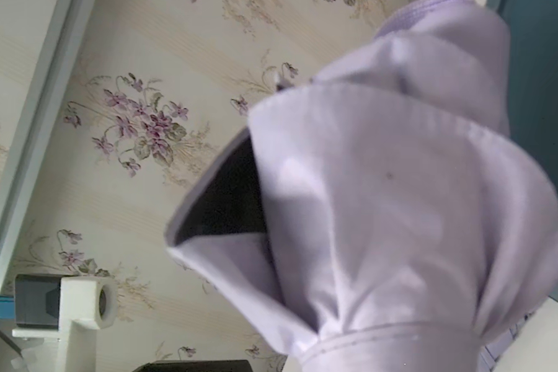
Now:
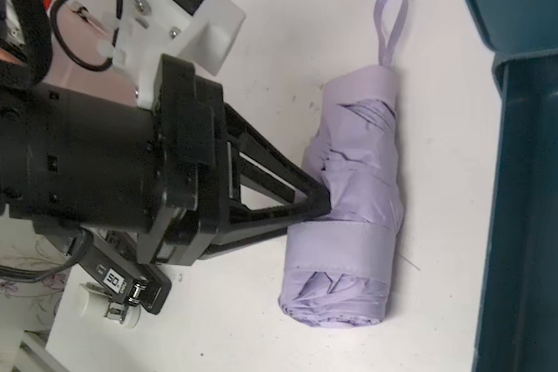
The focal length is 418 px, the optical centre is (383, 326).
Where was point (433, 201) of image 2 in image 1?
[533, 343]
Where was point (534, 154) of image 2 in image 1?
out of view
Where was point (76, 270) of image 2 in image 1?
hidden
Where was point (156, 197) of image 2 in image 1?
moved
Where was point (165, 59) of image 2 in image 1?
moved
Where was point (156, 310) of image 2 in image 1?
out of view
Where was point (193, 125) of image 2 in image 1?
moved
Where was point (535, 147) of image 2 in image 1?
out of view
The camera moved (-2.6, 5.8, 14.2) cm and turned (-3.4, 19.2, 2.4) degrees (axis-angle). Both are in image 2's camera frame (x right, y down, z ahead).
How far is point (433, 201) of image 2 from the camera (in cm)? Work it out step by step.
Same point in image 1: (533, 343)
Lens distortion: small, but non-square pixels can throw off triangulation
Estimated depth ≈ 25.0 cm
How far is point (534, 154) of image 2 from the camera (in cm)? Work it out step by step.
Same point in image 1: out of view, so can't triangulate
Estimated depth ≈ 21.1 cm
